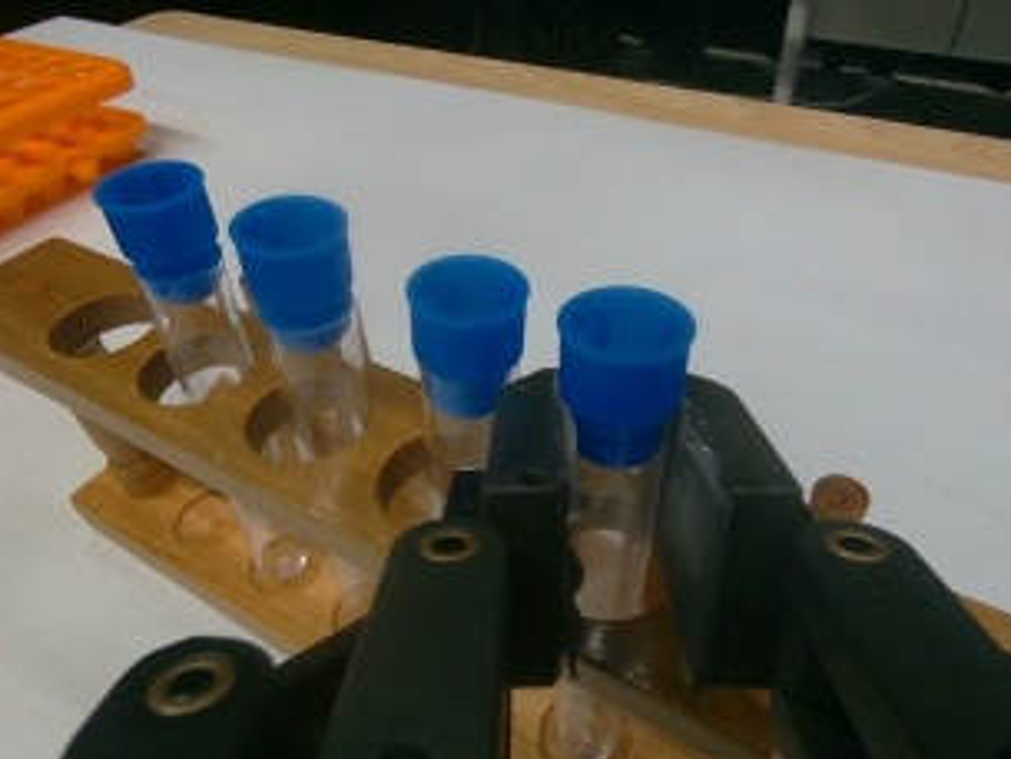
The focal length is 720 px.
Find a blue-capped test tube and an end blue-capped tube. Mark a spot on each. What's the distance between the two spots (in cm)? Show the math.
Blue-capped test tube: at (624, 326), depth ≈ 7.5 cm
End blue-capped tube: at (150, 197), depth ≈ 11.7 cm
Offset in the image plane ≈ 7.7 cm
Depth offset = 11.7 − 7.5 = 4.2 cm
Total distance = √(offset in the image plane² + depth offset²) = √(7.7² + 4.2²) = 8.8 cm
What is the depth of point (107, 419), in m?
0.139
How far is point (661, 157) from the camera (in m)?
0.379
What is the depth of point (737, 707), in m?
0.086
